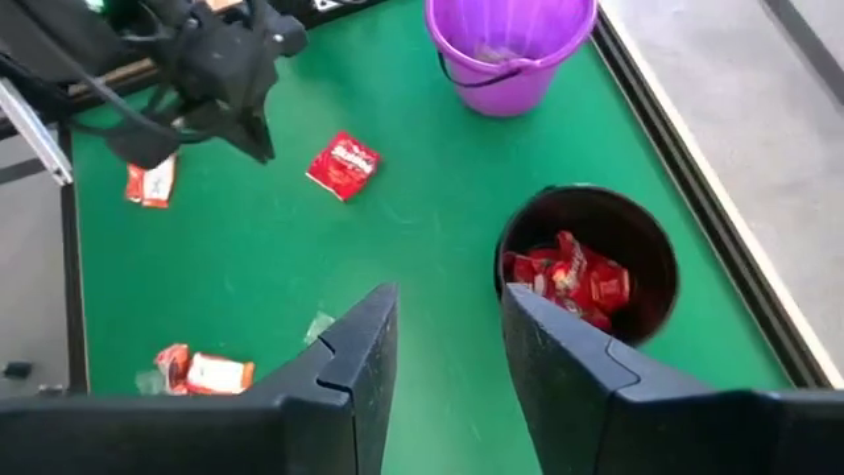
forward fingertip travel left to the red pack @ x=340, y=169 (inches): 17
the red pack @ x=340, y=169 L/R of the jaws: left
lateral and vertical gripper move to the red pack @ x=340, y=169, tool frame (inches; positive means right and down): -4, 2
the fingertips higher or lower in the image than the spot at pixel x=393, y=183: lower
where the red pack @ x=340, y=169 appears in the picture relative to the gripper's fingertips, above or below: above
